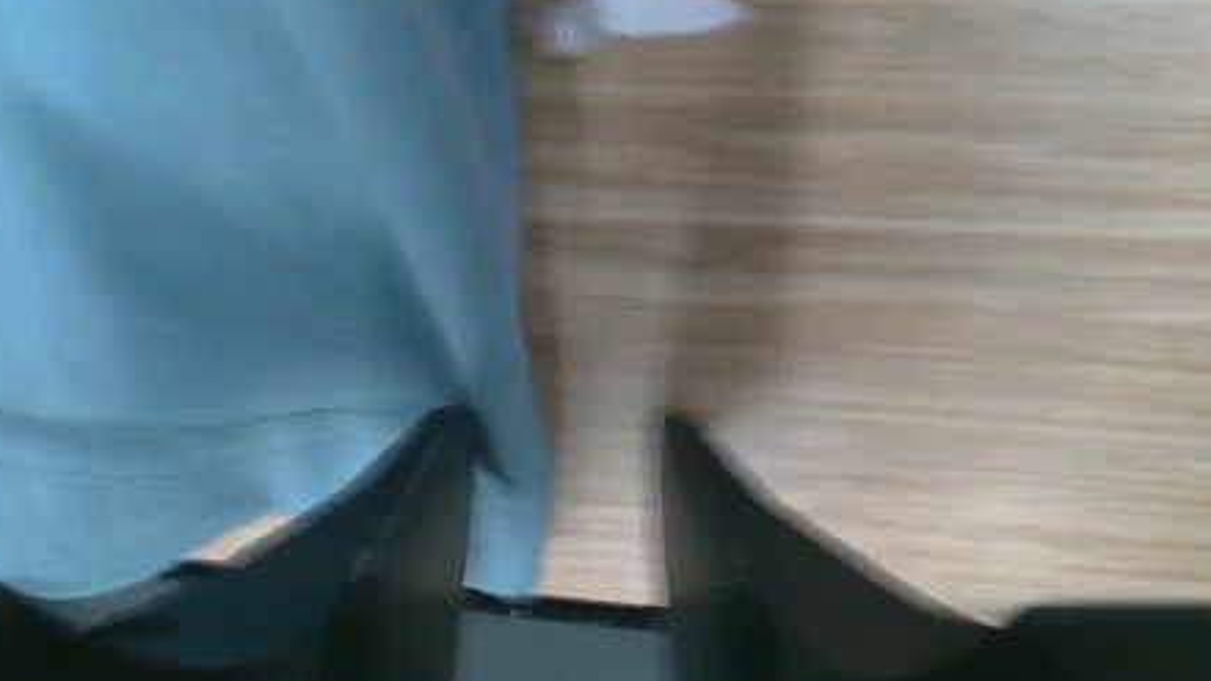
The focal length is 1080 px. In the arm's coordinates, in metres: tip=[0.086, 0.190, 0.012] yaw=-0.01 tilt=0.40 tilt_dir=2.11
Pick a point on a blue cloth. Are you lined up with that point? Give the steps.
Blue cloth: pixel (108, 205)
Going straight down, the gripper lands at: (569, 421)
Offset right in the picture: about -0.062 m
Offset up in the picture: about 0.030 m
Picture right, in the arm's axes = (cos(yaw), sin(yaw)) = (cos(-0.01), sin(-0.01)) = (1.000, -0.010)
Picture up, in the arm's axes = (-sin(yaw), cos(yaw)) = (0.010, 1.000)
Move = offset right * picture right + offset up * picture up = -0.062 * (1.000, -0.010) + 0.030 * (0.010, 1.000) = (-0.062, 0.031) m
Target = tip + move = (0.086, 0.190) + (-0.062, 0.031) = (0.024, 0.221) m
Distance to move = sqrt((-0.062)^2 + 0.031^2) = 0.069 m
Lined up (within 0.02 m)? 0.069 >= 0.02, so no
